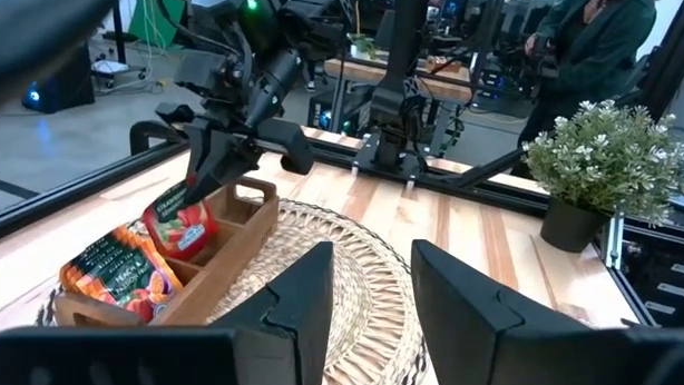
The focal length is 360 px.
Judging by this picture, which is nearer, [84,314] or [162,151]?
[84,314]

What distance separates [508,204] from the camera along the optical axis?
0.641 m

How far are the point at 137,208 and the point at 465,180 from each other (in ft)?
1.735

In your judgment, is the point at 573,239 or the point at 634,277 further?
the point at 634,277

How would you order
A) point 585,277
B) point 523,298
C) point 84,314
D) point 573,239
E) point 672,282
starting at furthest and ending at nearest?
point 672,282
point 573,239
point 585,277
point 84,314
point 523,298

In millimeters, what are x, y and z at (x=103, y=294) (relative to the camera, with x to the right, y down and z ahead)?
(-179, 76, 266)

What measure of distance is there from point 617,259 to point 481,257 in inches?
8.41

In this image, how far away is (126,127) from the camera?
2737 mm

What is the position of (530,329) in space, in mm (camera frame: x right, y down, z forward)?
(30, 22, 56)

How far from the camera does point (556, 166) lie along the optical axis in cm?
49.3

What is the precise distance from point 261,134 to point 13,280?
28.2 centimetres

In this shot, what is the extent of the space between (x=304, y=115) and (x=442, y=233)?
9.907 feet

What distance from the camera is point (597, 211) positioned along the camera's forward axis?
0.497 meters

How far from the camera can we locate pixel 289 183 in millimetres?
617

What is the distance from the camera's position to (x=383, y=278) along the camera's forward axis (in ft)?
1.391

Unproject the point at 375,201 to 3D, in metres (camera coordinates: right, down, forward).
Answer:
(0.057, 0.016, 0.604)

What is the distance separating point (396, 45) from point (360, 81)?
1.297 meters

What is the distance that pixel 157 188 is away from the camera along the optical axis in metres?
0.539

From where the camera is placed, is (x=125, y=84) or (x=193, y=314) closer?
(x=193, y=314)

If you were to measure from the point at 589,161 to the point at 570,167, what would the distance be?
22mm

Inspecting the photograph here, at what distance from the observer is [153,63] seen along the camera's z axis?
4.194 metres

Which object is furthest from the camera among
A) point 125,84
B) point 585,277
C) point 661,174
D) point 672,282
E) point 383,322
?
point 125,84

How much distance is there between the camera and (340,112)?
2.009 metres
